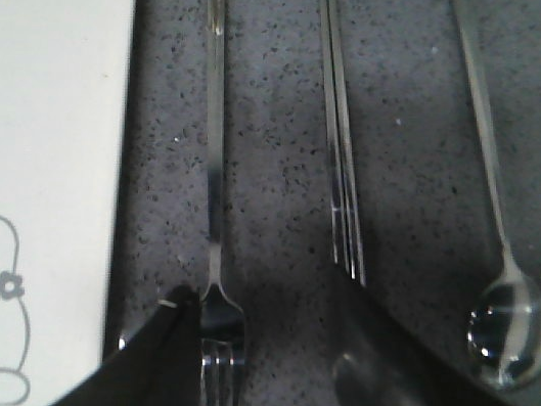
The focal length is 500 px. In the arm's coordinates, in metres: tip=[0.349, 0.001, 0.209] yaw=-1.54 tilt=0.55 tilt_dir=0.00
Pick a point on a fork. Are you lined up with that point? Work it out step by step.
Fork: at (223, 317)
Spot straight below the gripper: (265, 302)
Offset right in the picture ≈ -0.016 m
Offset up in the picture ≈ -0.006 m
Picture right, in the arm's axes = (cos(yaw), sin(yaw)) = (cos(-1.54), sin(-1.54)) = (0.031, -1.000)
Picture up, in the arm's axes = (-sin(yaw), cos(yaw)) = (1.000, 0.031)
Move = offset right × picture right + offset up × picture up = -0.016 × (0.031, -1.000) + (-0.006) × (1.000, 0.031) = (-0.006, 0.016) m
Target = tip + move = (0.349, 0.001) + (-0.006, 0.016) = (0.343, 0.017) m
Distance to move = √((-0.006)² + 0.016²) = 0.017 m
Lined up (within 0.02 m)? 0.017 < 0.02, so yes
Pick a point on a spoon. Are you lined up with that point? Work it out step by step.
Spoon: at (511, 327)
Spot straight below the gripper: (265, 302)
Offset right in the picture ≈ 0.102 m
Offset up in the picture ≈ -0.011 m
Picture right, in the arm's axes = (cos(yaw), sin(yaw)) = (cos(-1.54), sin(-1.54)) = (0.031, -1.000)
Picture up, in the arm's axes = (-sin(yaw), cos(yaw)) = (1.000, 0.031)
Move = offset right × picture right + offset up × picture up = 0.102 × (0.031, -1.000) + (-0.011) × (1.000, 0.031) = (-0.008, -0.102) m
Target = tip + move = (0.349, 0.001) + (-0.008, -0.102) = (0.341, -0.101) m
Distance to move = √((-0.008)² + (-0.102)²) = 0.102 m
Lined up (within 0.02 m)? 0.102 ≥ 0.02, so no
